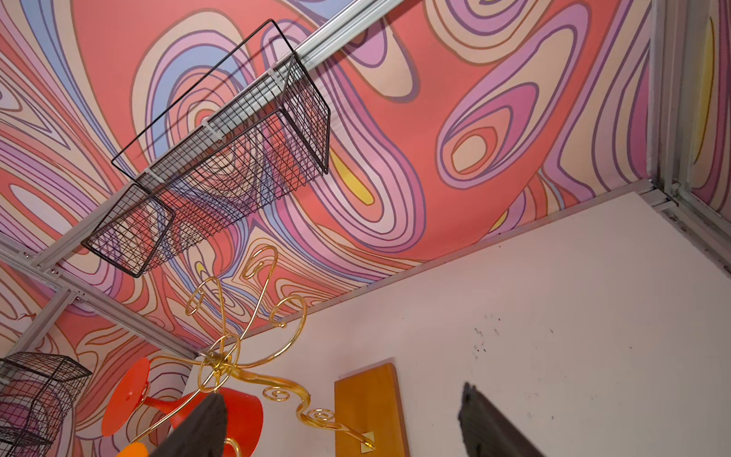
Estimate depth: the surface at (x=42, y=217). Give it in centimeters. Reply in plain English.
Roughly 60 centimeters from the viewpoint.
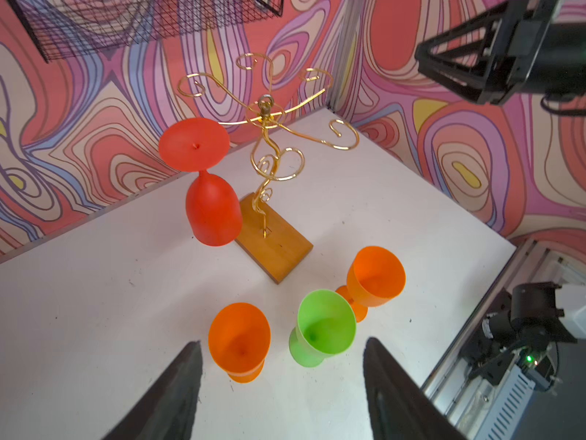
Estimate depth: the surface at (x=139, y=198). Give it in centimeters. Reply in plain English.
Roughly 63 centimeters from the viewpoint.
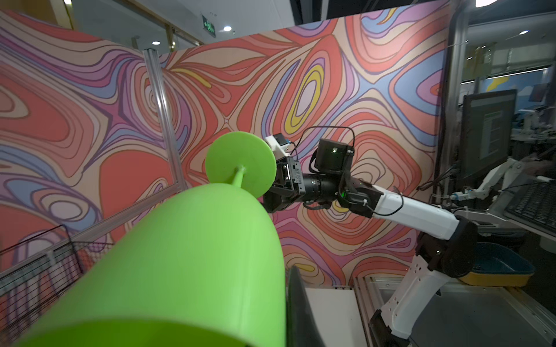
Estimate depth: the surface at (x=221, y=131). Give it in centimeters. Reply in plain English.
Roughly 77 centimeters from the viewpoint.
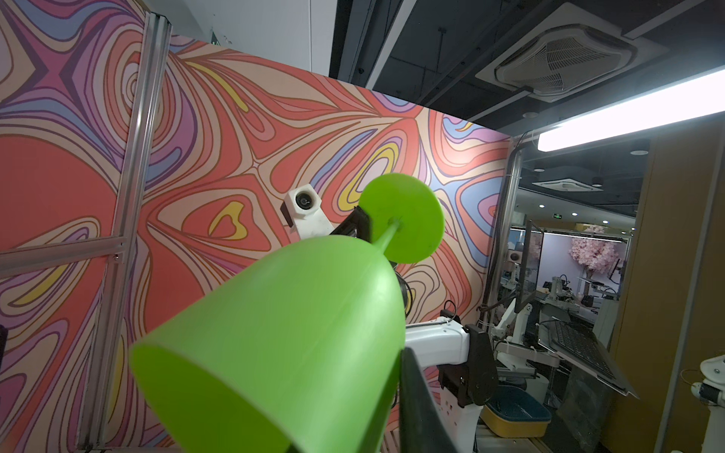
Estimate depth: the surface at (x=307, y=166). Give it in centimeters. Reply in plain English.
Roughly 68 centimeters from the viewpoint.
